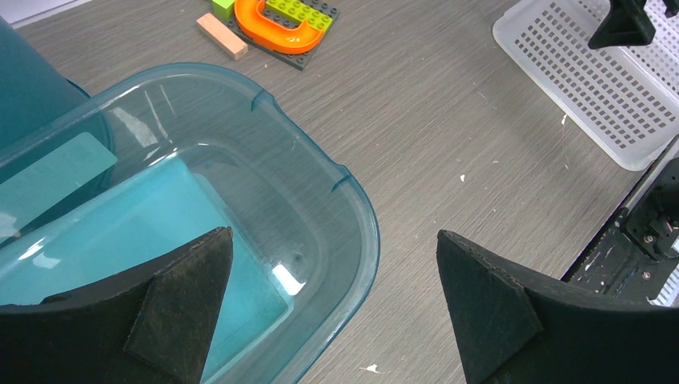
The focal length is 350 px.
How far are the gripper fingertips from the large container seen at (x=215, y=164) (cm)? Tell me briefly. Looks like 26.5 cm.
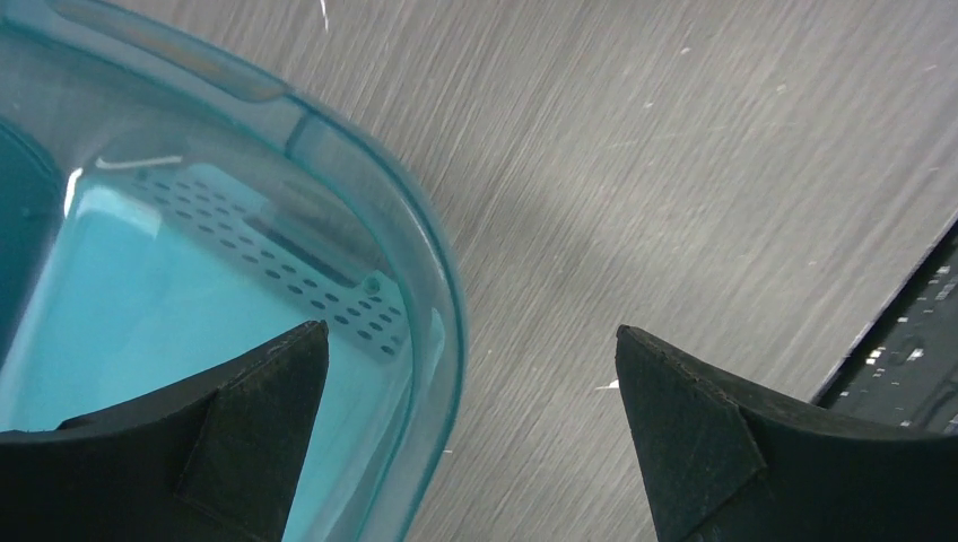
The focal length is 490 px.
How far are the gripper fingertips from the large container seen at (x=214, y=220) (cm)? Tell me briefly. Looks like 19.9 cm.
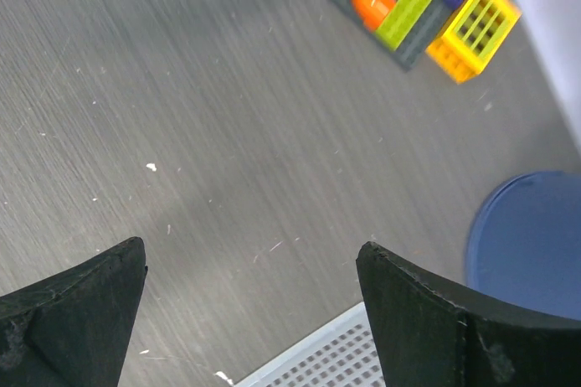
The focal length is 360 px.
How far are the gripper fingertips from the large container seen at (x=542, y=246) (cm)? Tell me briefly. Looks like 36.6 cm.
